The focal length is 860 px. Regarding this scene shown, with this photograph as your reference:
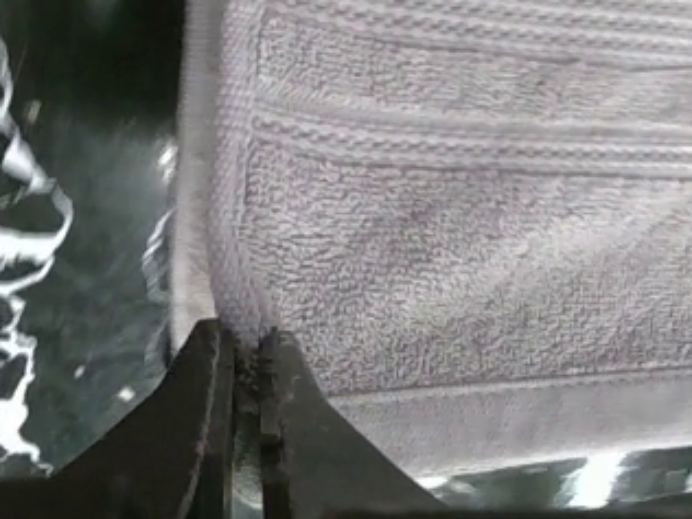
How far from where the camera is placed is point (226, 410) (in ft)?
0.341

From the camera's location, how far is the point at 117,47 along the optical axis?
0.581 feet

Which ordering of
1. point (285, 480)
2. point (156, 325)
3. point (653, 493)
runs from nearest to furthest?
point (285, 480) → point (156, 325) → point (653, 493)

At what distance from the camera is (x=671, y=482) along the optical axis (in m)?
0.330

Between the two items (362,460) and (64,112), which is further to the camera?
(64,112)

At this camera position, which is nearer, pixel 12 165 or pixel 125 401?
pixel 12 165

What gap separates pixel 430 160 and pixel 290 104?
31 mm

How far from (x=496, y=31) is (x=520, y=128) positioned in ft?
0.069

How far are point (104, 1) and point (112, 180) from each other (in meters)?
0.041

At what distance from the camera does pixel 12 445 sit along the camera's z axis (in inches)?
8.73

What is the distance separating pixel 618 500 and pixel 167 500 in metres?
0.283

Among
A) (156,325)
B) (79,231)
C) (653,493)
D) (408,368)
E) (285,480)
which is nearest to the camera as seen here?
(285,480)

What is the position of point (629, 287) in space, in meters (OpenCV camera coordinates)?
(0.062, 0.006, 0.194)

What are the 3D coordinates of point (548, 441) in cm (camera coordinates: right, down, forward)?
(4.4, 4.0, 19.5)

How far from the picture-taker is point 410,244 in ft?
0.547

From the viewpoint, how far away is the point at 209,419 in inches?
3.84

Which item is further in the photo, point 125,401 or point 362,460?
point 125,401

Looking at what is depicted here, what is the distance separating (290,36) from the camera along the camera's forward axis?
15.9 cm

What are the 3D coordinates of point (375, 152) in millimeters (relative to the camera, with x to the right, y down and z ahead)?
(5, -20, 162)

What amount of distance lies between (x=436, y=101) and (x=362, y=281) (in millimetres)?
40

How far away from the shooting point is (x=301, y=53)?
160 mm

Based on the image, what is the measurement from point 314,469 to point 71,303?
13.9 centimetres

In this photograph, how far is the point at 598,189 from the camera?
0.619ft
